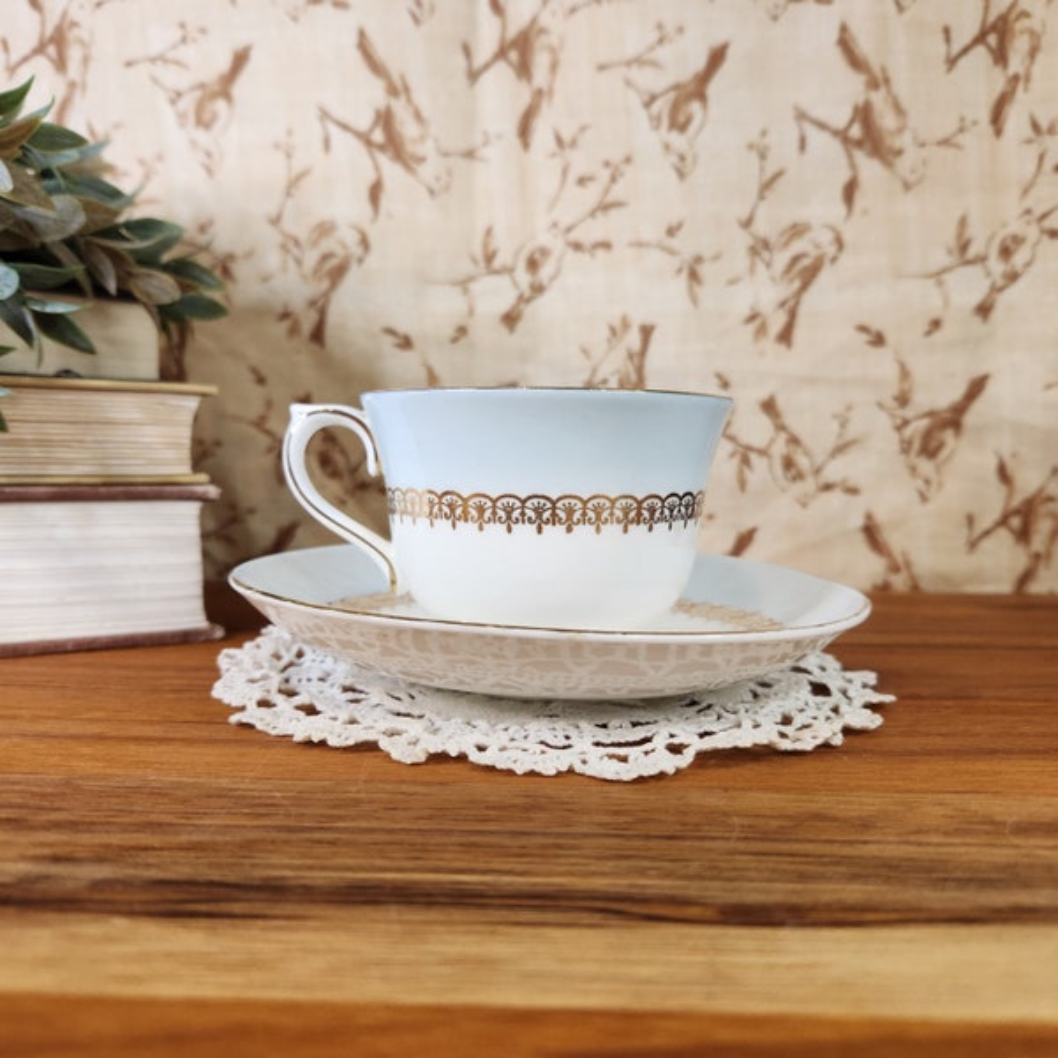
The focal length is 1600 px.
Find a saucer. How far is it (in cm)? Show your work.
Position in the image: (558, 662)
Opposite edges: (235, 588), (854, 625)
Apparent size = √((854 - 235)² + (625 - 588)²) = 620 px
Real size ≈ 13.1 cm
Depth = focal length · real size / apparent size = 1600 · 13.1 / 620 = 33.8 cm
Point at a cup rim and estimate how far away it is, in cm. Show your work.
Position in the image: (547, 392)
Opposite edges: (364, 392), (730, 399)
Apparent size = √((730 - 364)² + (399 - 392)²) = 366 px
Real size ≈ 8.2 cm
Depth = focal length · real size / apparent size = 1600 · 8.2 / 366 = 35.8 cm
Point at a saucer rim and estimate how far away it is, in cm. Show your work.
Position in the image: (577, 635)
Opposite edges: (233, 588), (863, 619)
Apparent size = √((863 - 233)² + (619 - 588)²) = 631 px
Real size ≈ 13.6 cm
Depth = focal length · real size / apparent size = 1600 · 13.6 / 631 = 34.5 cm
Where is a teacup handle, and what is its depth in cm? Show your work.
Position in the image: (312, 494)
Opposite edges: (302, 404), (392, 589)
Apparent size = √((392 - 302)² + (589 - 404)²) = 206 px
Real size ≈ 5.2 cm
Depth = focal length · real size / apparent size = 1600 · 5.2 / 206 = 40.4 cm
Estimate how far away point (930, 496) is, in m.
0.533
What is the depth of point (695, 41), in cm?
51.5
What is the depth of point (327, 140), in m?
0.524
